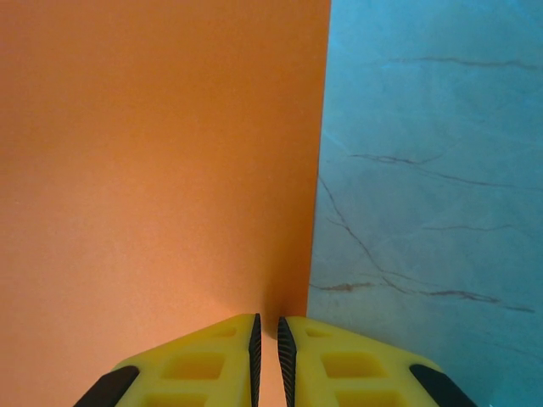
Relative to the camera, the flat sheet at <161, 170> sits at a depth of 8.6 cm.
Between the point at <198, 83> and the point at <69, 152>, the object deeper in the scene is the point at <69, 152>.
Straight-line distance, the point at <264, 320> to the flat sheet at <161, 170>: 4.9 cm.
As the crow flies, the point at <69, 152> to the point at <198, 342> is 6.7 cm.
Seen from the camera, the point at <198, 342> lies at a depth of 7.2 cm.
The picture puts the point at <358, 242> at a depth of 7.0 cm.
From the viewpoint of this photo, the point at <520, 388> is 6.2 cm away.
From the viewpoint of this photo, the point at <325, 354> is 6.8 cm away.
